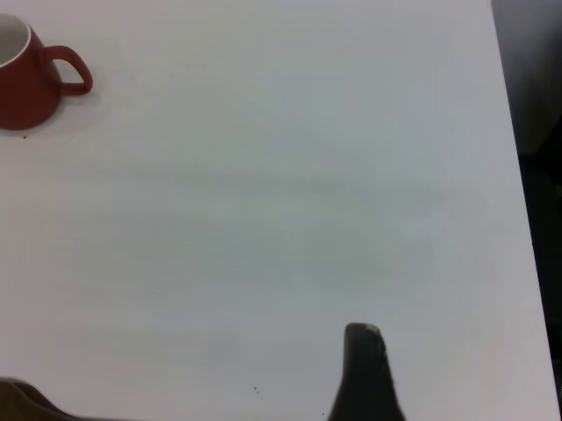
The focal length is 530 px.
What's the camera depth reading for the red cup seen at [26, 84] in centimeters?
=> 51.8 cm
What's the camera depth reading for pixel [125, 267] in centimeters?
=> 49.9 cm
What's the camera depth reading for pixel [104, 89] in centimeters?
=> 59.5 cm
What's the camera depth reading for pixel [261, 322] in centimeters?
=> 47.7 cm
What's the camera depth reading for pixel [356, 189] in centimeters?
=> 54.2 cm
